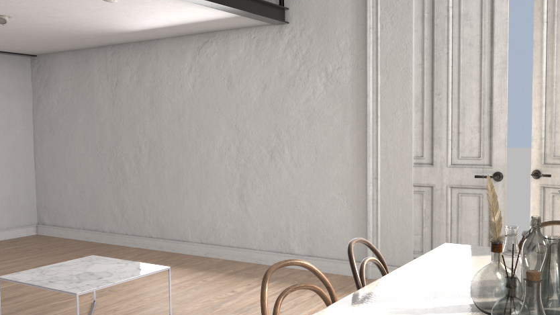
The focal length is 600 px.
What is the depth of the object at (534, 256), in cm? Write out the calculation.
Edges: (531, 216), (524, 296)
Real size ≈ 27.2 cm
Apparent size = √((531 − 524)² + (296 − 216)²) = 80 px
Distance = focal length × real size / apparent size = 600 × 27.2 / 80 = 204.0 cm
